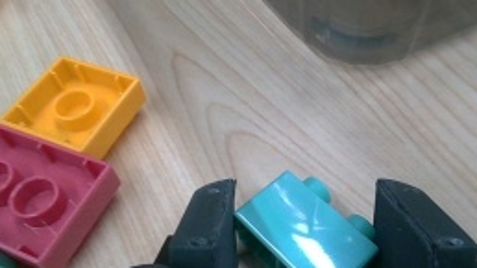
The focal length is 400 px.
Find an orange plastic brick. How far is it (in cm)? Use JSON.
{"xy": [78, 106], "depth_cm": 13.3}
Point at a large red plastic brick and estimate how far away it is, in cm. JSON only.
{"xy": [10, 187], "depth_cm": 11.2}
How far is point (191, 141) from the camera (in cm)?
13.3
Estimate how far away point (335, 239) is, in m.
0.09
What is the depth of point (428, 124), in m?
0.13
